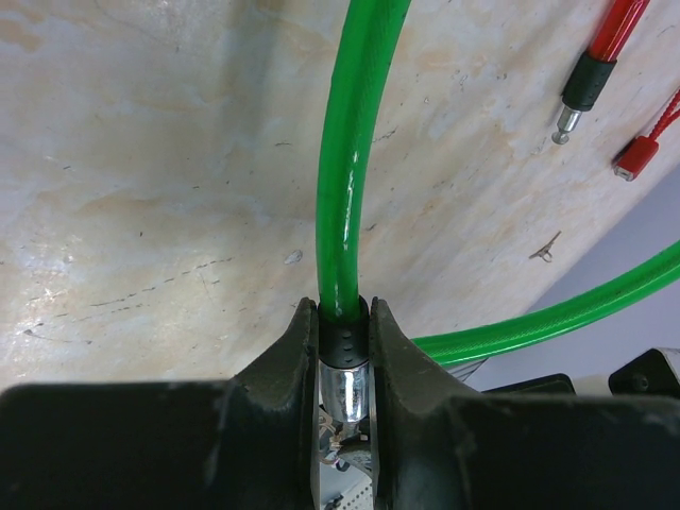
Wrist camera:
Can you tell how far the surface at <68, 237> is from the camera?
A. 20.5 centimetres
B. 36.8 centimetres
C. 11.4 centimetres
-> C
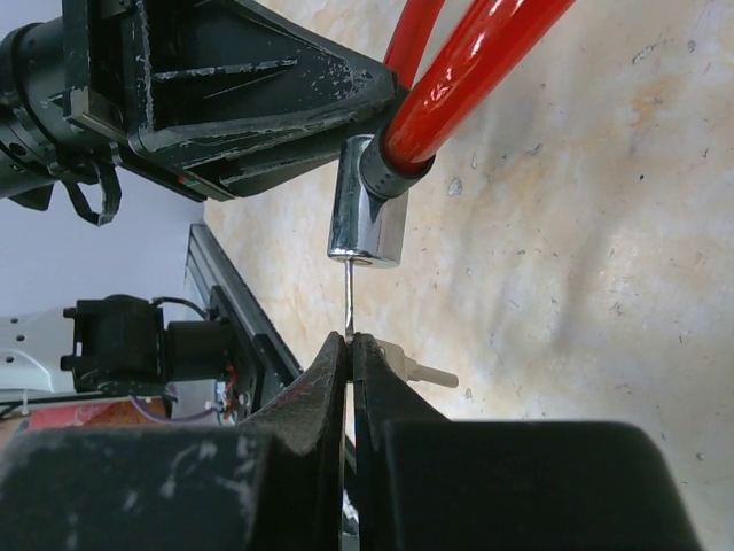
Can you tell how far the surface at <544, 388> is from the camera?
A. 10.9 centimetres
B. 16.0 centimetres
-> B
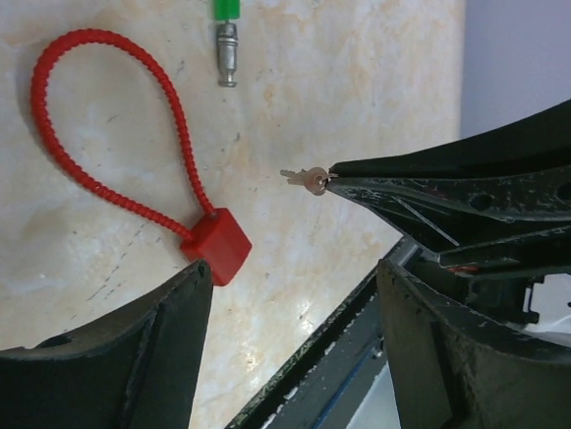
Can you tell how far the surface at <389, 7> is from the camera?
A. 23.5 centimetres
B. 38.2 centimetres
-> B
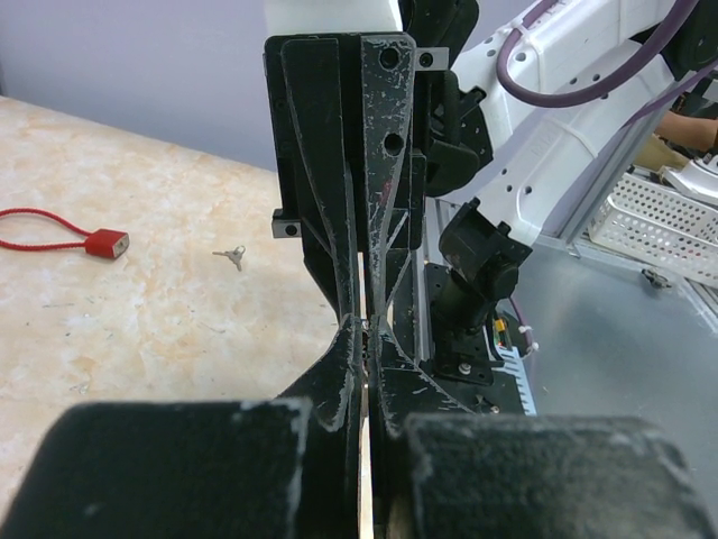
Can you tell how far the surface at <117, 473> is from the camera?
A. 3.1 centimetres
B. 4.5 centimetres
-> A
